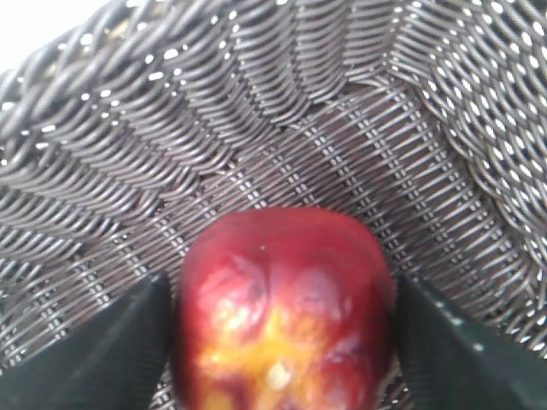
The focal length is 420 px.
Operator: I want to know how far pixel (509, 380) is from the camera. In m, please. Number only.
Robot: 0.069
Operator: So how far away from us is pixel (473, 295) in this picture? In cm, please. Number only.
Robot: 20.8
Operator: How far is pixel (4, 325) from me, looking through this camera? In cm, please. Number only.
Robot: 20.0
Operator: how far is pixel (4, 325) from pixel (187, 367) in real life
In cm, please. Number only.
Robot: 14.7
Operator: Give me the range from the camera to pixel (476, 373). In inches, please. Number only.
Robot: 3.0
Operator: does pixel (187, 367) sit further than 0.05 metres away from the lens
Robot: Yes.
